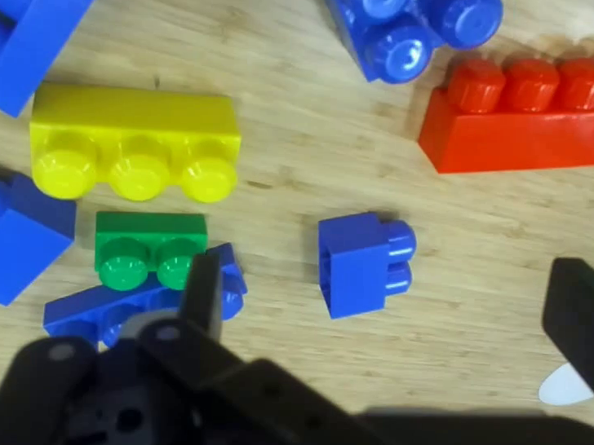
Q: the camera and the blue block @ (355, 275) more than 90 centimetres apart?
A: nope
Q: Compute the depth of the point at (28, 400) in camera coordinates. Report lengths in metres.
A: Approximately 0.094 metres.
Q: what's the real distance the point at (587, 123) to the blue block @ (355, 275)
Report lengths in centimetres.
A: Close to 16.0 centimetres.
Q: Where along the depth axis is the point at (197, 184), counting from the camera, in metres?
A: Looks like 0.275 metres.
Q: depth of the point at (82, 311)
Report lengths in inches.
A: Looks like 14.9 inches.
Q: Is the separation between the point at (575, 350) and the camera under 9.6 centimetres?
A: nope
